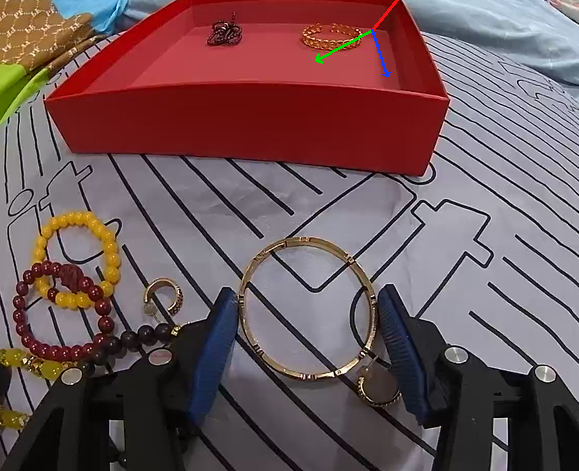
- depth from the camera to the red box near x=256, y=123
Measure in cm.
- Looking through the camera, the red box near x=256, y=123 is about 14.8 centimetres away.
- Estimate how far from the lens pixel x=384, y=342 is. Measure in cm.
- The distance from the camera to pixel x=384, y=342 is 11.0 centimetres.
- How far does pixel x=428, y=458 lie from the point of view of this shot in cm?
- The distance from the camera to pixel x=428, y=458 is 8.7 centimetres.
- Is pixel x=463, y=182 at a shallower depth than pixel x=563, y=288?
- No.
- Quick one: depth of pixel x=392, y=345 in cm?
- Seen from the camera, pixel x=392, y=345 lies at a depth of 10.0 centimetres.
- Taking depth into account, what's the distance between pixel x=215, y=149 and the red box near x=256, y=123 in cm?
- Between pixel x=215, y=149 and the red box near x=256, y=123, the distance is 3.2 centimetres.
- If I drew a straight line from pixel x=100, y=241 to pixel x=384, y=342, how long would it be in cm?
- Measured point to point, pixel x=100, y=241 and pixel x=384, y=342 are 14.4 centimetres apart.
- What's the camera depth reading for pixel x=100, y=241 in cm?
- From the lens, pixel x=100, y=241 is about 14.7 centimetres away.
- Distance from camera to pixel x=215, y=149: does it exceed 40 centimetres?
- No.
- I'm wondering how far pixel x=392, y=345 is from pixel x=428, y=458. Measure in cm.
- As the crow flies, pixel x=428, y=458 to pixel x=392, y=345 is 4.9 centimetres.
